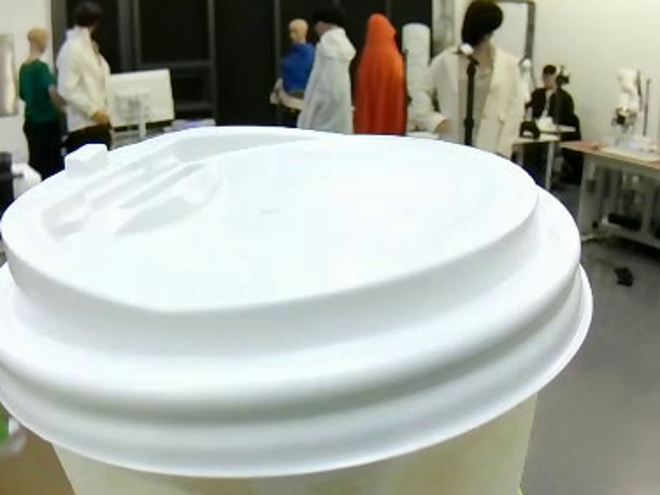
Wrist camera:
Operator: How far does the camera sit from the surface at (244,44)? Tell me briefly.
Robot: About 7.08 m.
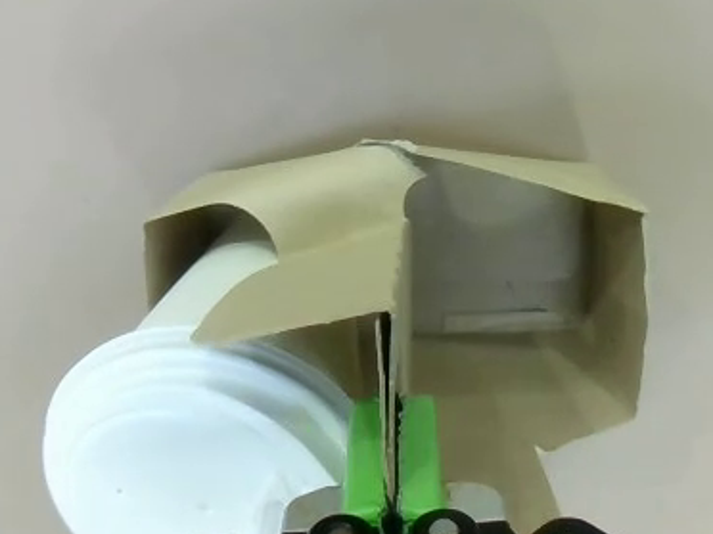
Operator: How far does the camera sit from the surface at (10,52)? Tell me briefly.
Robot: About 0.30 m.
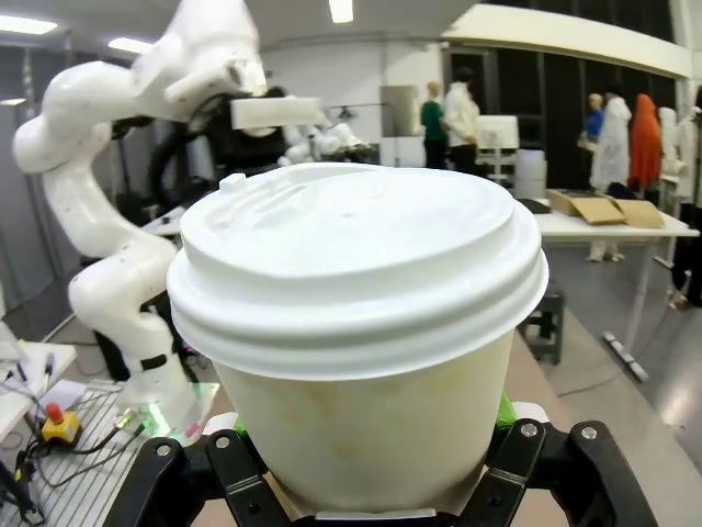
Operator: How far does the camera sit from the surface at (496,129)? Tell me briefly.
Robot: About 4.71 m.
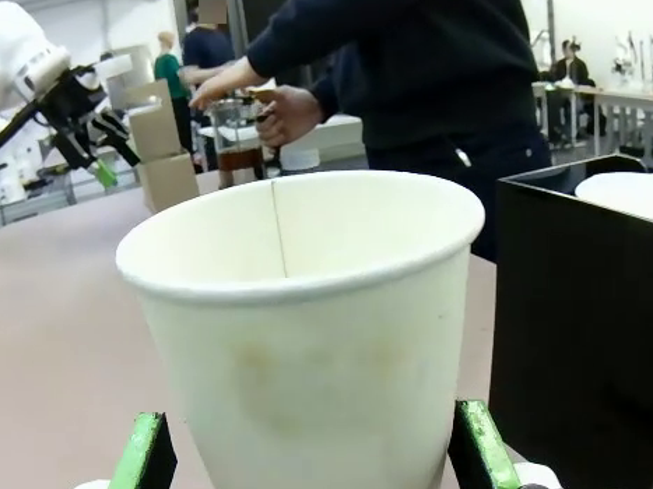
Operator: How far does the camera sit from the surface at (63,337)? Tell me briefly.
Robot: About 0.43 m.
